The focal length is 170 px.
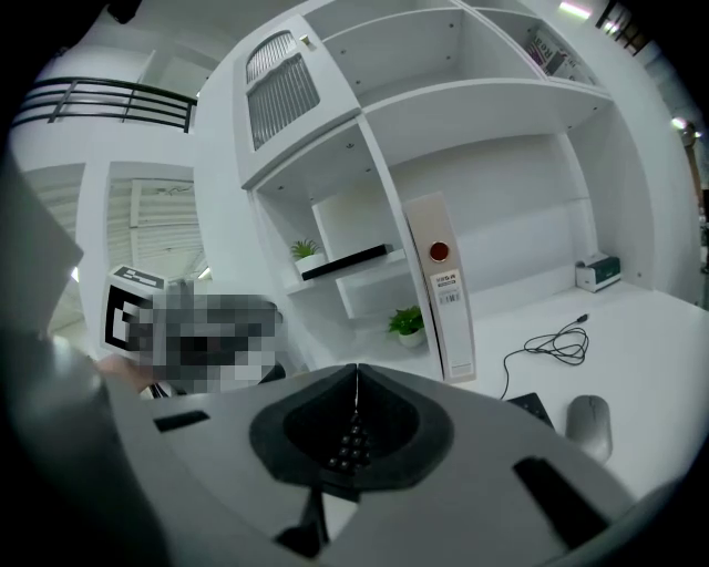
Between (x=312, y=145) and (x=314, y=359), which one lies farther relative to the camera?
(x=314, y=359)

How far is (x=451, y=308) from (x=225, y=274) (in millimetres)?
1302

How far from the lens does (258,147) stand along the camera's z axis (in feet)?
0.914

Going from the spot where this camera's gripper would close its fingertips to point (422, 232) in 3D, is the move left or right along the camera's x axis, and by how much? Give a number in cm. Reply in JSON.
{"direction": "right", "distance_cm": 10.0}

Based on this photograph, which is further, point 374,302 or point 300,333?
point 374,302

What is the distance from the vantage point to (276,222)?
0.363 metres

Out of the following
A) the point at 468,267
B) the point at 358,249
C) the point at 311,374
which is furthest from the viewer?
the point at 358,249

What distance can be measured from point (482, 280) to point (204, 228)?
5.745 feet

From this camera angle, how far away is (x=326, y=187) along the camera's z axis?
1.394ft

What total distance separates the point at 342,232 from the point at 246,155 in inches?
14.65

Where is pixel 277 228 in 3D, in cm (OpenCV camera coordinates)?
(-18.6, -12.6, 36.1)

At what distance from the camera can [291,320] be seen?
35.4 cm

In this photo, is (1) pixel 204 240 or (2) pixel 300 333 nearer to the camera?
(2) pixel 300 333

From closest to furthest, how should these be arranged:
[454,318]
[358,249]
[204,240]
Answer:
1. [454,318]
2. [358,249]
3. [204,240]

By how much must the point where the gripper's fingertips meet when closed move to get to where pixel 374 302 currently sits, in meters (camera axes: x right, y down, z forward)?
(0.074, 0.024, 0.512)

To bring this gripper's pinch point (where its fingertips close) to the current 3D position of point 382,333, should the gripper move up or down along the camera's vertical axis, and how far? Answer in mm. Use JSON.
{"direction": "down", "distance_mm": 116}

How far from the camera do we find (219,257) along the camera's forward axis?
38.63 inches

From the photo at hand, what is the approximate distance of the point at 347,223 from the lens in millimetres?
566

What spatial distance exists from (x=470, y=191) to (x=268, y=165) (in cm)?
53.5

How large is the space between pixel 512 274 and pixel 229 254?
1398mm

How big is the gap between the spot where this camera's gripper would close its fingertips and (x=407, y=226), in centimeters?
20.5

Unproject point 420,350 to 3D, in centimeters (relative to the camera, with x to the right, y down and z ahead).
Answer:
(15.5, 16.7, 37.9)

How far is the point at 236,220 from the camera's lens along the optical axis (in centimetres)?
82.7

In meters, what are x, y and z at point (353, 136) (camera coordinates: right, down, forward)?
(-0.006, -0.270, 0.252)

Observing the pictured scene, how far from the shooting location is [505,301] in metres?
0.413

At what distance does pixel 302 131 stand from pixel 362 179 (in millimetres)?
236

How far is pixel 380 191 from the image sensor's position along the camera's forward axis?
492 millimetres
